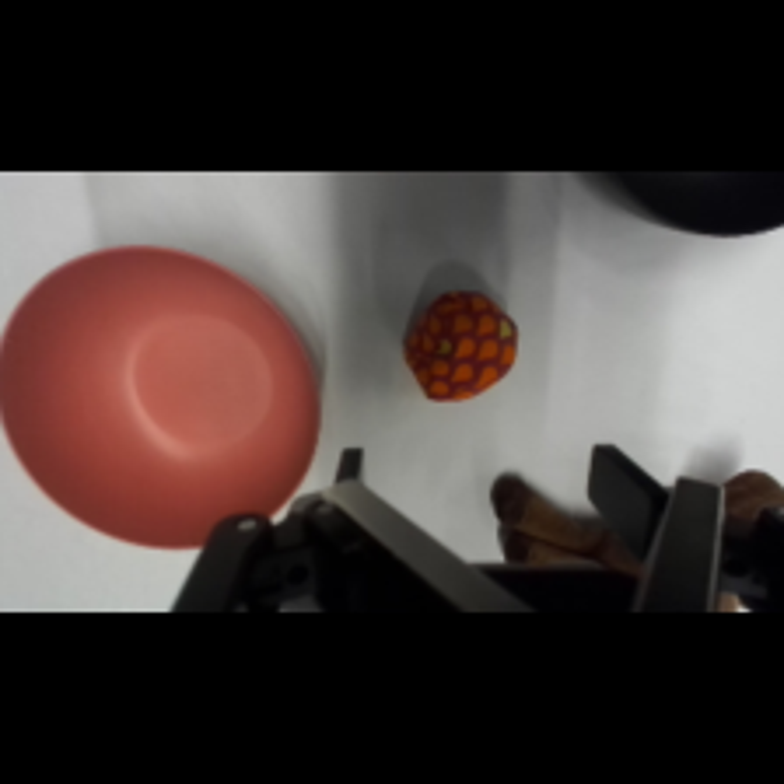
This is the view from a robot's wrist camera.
Question: Going by the photo, to move the pink bowl @ <155, 393> to where the small red-orange round ball @ <463, 344> is, would you go right or left?
Answer: right

Question: Compared with 130 millimeters, is the small red-orange round ball @ <463, 344> narrower?
Answer: yes

